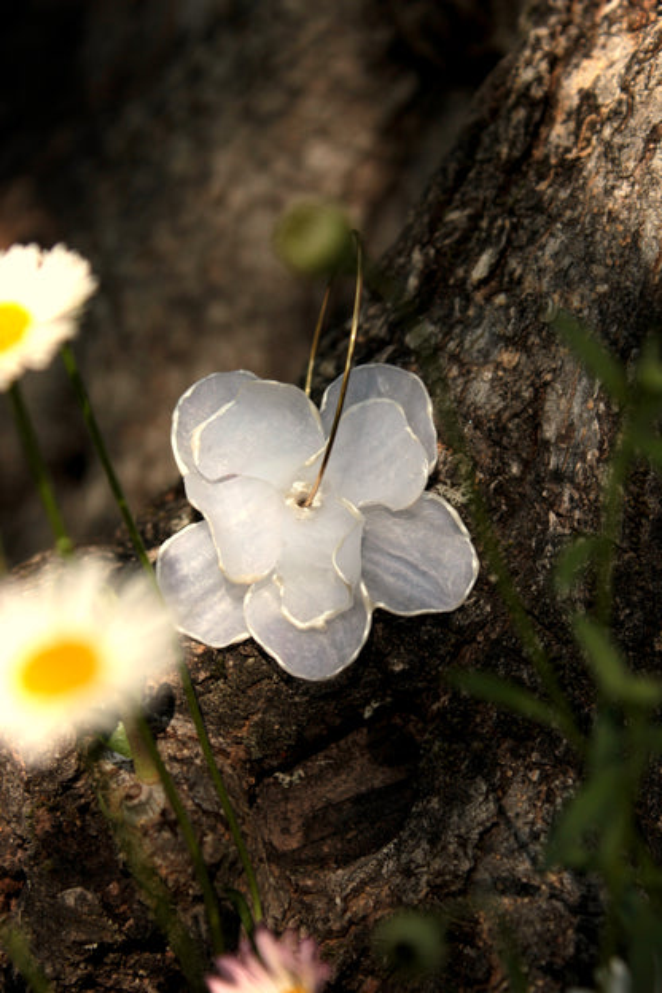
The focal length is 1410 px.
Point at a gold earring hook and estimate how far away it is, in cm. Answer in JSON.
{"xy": [346, 371], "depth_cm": 14.1}
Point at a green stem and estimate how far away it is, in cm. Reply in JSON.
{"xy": [148, 570], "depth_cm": 12.5}
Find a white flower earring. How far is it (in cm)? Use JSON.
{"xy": [309, 513], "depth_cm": 14.0}
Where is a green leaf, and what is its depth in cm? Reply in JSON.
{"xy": [505, 696], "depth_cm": 11.7}
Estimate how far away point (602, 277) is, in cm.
14.7
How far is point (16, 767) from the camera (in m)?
0.139
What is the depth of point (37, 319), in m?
0.123
